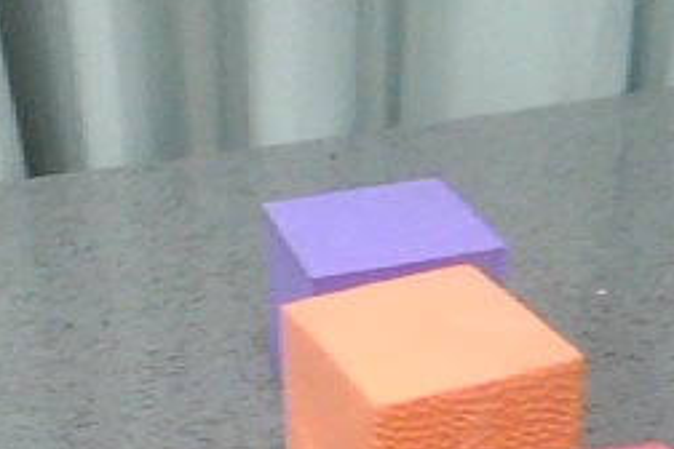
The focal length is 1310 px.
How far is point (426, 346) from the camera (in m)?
0.343
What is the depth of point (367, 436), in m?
0.330
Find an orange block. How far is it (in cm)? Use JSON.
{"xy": [415, 375], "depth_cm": 33.1}
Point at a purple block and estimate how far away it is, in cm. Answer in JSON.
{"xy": [346, 239], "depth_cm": 40.8}
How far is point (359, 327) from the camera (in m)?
0.356
